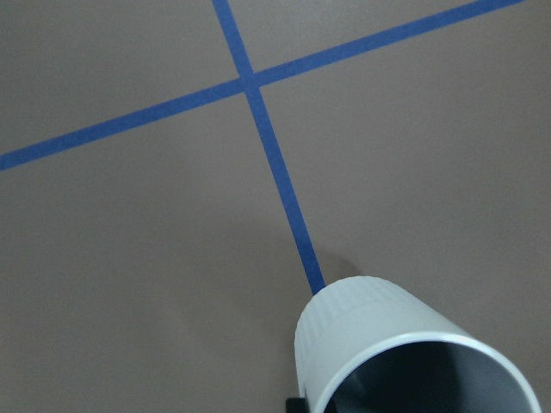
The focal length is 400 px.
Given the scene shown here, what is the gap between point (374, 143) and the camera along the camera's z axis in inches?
10.42

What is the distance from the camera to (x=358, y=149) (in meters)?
0.264

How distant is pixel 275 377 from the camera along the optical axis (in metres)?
0.258

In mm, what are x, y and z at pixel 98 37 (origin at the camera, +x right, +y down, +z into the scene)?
(-116, -110, 260)

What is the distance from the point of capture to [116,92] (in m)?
0.259

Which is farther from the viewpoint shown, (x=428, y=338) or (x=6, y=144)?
(x=6, y=144)

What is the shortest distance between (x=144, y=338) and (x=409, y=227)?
187mm

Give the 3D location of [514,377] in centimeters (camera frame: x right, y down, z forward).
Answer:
(9.4, 6.8, 15.7)

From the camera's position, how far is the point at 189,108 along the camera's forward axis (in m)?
0.261

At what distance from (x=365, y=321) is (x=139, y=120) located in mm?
192

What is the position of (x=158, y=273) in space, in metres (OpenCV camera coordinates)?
(-0.076, 0.044, 0.257)

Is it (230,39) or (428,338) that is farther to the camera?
(230,39)

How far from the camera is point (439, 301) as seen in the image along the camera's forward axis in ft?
0.864

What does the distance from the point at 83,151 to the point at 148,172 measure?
4.4 cm

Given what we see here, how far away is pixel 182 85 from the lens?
261mm

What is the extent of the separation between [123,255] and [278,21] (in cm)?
18.4

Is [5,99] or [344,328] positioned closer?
[344,328]

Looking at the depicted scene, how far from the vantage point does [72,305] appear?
25.5cm

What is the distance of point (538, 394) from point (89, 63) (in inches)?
14.53

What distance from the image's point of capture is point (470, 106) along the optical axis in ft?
0.877

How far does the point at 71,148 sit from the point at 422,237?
236 millimetres
